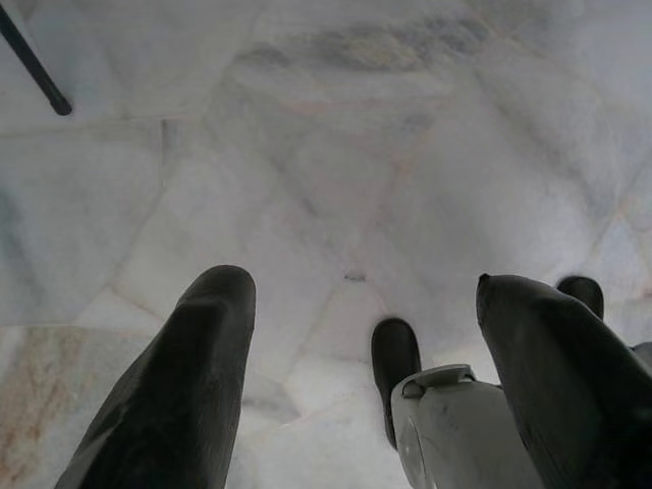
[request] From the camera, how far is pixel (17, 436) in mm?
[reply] Relative to the camera, pixel (17, 436) sits at a depth of 660 mm.
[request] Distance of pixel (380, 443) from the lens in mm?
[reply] The picture puts pixel (380, 443) at a depth of 638 mm.
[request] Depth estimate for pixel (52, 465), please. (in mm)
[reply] The range from the camera to pixel (52, 465) is 658 mm.
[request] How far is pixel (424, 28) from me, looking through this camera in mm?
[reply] The picture puts pixel (424, 28) at a depth of 646 mm.
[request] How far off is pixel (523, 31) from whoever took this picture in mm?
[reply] Pixel (523, 31) lies at roughly 641 mm from the camera.
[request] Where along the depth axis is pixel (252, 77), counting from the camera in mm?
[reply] The picture puts pixel (252, 77) at a depth of 656 mm.
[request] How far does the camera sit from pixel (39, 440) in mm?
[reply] The distance from the camera to pixel (39, 440) comes out to 660 mm.
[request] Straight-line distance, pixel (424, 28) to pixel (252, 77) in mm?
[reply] Straight-line distance, pixel (424, 28) to pixel (252, 77): 283 mm.
